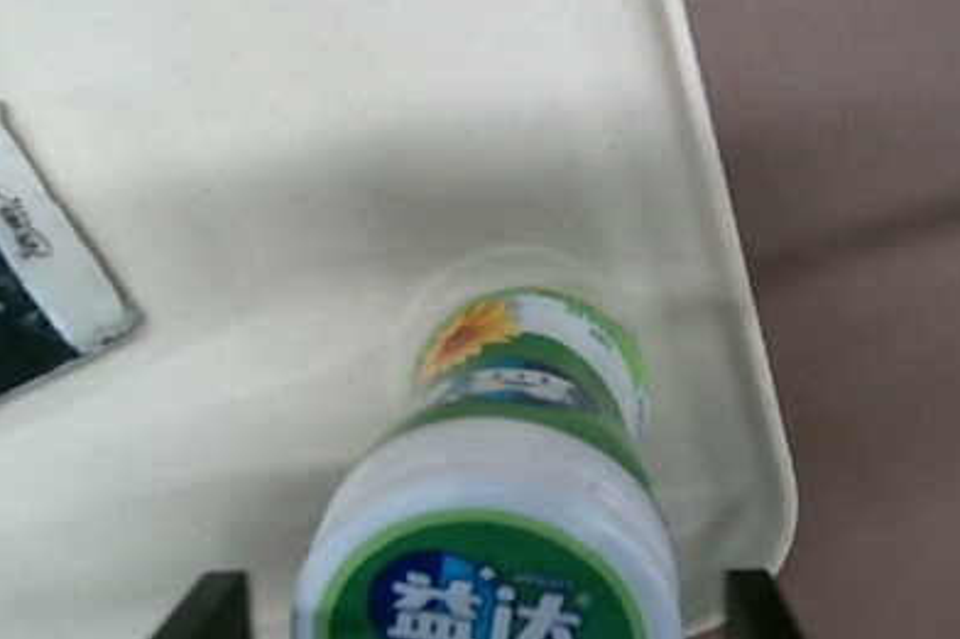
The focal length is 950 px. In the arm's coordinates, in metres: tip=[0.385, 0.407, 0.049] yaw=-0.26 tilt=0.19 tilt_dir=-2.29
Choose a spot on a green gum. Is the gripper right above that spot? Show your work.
Green gum: pixel (488, 625)
Spot straight below the gripper: (495, 592)
Gap right in the image ≈ 0.004 m
Gap up in the image ≈ 0.013 m, ignoring height (the point only appears below the landing spot because of the viewpoint)
Image right, in the arm's axes = (cos(yaw), sin(yaw)) = (cos(-0.26), sin(-0.26)) = (0.966, -0.257)
Image up, in the arm's axes = (-sin(yaw), cos(yaw)) = (0.257, 0.966)
Move = gap right * image right + gap up * image up = 0.004 * (0.966, -0.257) + 0.013 * (0.257, 0.966) = (0.007, 0.012) m
Goal = tip + move = (0.385, 0.407) + (0.007, 0.012) = (0.392, 0.419) m
Distance to move = sqrt(0.007^2 + 0.012^2) = 0.014 m
Lined up (within 0.02 m)? 0.014 < 0.02, so yes
